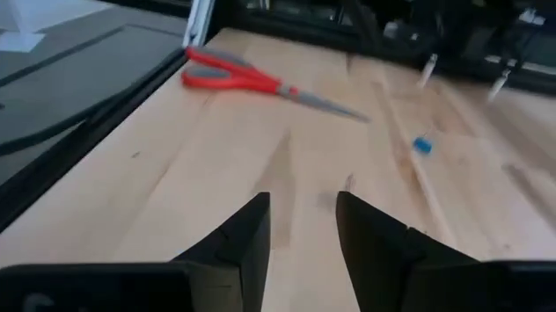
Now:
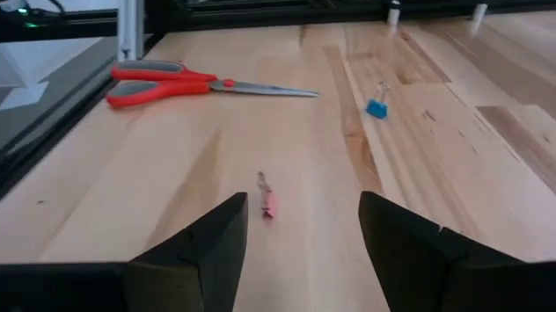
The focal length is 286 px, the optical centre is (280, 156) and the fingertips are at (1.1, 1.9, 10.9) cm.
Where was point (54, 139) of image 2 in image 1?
[137, 100]
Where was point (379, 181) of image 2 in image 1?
[429, 205]
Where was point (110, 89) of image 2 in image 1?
[180, 67]
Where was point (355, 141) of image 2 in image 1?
[406, 169]
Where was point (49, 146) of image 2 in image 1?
[134, 105]
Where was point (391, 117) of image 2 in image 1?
[434, 156]
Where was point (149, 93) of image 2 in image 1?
[224, 81]
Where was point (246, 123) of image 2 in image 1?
[312, 131]
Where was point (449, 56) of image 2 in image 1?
[475, 116]
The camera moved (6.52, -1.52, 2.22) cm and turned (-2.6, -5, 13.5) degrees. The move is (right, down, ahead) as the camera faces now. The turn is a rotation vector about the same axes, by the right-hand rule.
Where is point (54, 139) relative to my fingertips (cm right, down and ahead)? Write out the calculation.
Same point in image 1: (137, 100)
Lens distortion: small
With the camera's turn undone = (137, 100) rotated by (2.6, 5, -13.5) degrees = (156, 120)
Parallax in x = 156 - 54 = 102 px
Pixels from centre = 156 - 280 = -124 px
Depth = (focal length · move right - pixels from centre · move ahead) / parallax = (286 · 6.52 - (-124) · 2.22) / 102 = (1864.72 - (-275.28)) / 102 = 2140 / 102 = 21.0 cm
Right of the camera ≈ -16.8 cm
Down from the camera ≈ -1.3 cm
From the fingertips = (right, down, depth) - fingertips = (-16.8, -1.3, 21.0) - (1.1, 1.9, 10.9) = (-17.9, -3.2, 10.1) cm
Between the fingers? no
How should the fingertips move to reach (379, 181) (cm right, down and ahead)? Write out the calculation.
Same point in image 1: (429, 205)
Lens distortion: small
With the camera's turn undone = (429, 205) rotated by (2.6, 5, -13.5) degrees = (468, 153)
Parallax in x = 468 - 379 = 89 px
Pixels from centre = 468 - 280 = 188 px
Depth = (focal length · move right - pixels from centre · move ahead) / parallax = (286 · 6.52 - 188 · 2.22) / 89 = (1864.72 - 417.36) / 89 = 1447.36 / 89 = 16.3 cm
Right of the camera = (x - centre x) · depth / focal length = (379 - 280) · 16.3 / 286 = 5.6 cm
Down from the camera = (y - centre y) · depth / focal length = (181 - 156) · 16.3 / 286 = 1.4 cm
From the fingertips = (right, down, depth) - fingertips = (5.6, 1.4, 16.3) - (1.1, 1.9, 10.9) = (4.5, -0.5, 5.4) cm
Between the fingers? no
